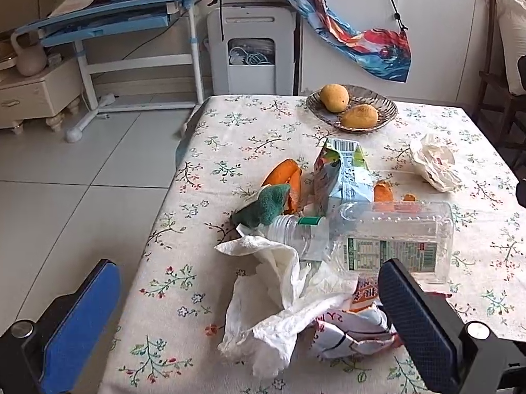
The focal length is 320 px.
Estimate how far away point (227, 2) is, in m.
1.349
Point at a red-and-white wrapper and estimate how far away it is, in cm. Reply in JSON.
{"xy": [353, 328], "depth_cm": 18.4}
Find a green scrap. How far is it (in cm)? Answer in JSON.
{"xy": [264, 203], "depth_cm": 29.2}
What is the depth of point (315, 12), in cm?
110.3
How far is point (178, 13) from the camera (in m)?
1.087
